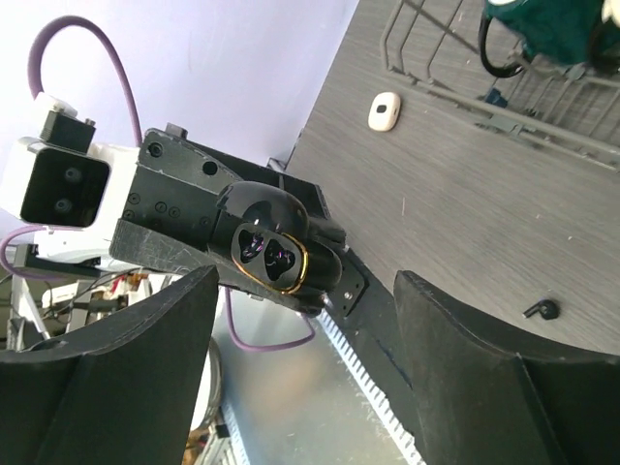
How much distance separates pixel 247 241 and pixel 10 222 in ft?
2.49

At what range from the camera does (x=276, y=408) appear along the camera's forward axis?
65.7 cm

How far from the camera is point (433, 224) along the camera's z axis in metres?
0.45

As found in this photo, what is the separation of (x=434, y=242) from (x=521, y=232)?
0.330 ft

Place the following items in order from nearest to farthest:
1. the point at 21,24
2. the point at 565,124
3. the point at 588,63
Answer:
the point at 588,63
the point at 565,124
the point at 21,24

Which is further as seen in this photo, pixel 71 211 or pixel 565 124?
pixel 565 124

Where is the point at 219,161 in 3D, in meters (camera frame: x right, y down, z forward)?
(-0.051, -0.039, 0.210)

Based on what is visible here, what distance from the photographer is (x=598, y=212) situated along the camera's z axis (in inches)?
12.43

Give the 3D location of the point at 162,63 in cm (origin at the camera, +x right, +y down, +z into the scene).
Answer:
(-24.9, -28.1, 62.8)

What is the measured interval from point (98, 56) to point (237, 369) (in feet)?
2.05

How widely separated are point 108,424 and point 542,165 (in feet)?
1.31

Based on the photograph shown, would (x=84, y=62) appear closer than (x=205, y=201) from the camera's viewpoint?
No

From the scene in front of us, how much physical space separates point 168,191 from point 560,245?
0.33 m

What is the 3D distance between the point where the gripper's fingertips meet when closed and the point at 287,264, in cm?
0.9

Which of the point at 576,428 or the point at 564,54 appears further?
the point at 564,54

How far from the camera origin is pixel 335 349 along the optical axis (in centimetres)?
55.5

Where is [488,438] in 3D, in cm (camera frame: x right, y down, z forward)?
(3.4, 4.0, 7.2)

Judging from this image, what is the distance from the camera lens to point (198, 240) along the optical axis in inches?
8.64

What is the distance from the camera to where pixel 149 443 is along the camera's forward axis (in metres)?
0.09

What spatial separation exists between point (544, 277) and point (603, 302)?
4.8cm

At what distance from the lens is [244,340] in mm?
787

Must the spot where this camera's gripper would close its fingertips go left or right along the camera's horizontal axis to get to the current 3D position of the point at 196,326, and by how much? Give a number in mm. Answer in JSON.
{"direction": "left", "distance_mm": 35}

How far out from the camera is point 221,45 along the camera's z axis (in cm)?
65.1

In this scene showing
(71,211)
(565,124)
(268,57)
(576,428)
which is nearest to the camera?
(576,428)

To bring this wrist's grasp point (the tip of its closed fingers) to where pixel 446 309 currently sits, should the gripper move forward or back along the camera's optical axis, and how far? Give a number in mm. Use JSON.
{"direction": "back", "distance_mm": 52}

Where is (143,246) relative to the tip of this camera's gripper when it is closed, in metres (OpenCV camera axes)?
(-0.085, -0.010, 0.049)

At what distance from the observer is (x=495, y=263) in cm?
38.2
